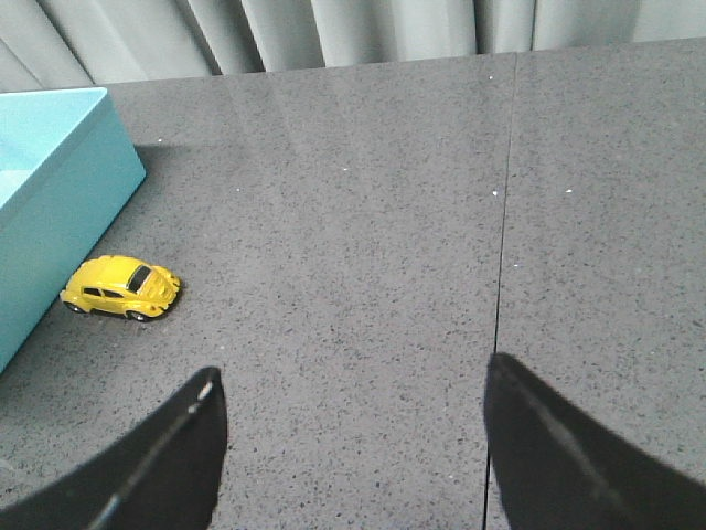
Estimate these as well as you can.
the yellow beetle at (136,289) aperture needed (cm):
4.8
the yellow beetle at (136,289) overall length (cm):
9.5
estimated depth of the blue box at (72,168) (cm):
49.3
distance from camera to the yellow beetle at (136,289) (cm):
43.9
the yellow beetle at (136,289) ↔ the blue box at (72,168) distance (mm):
142
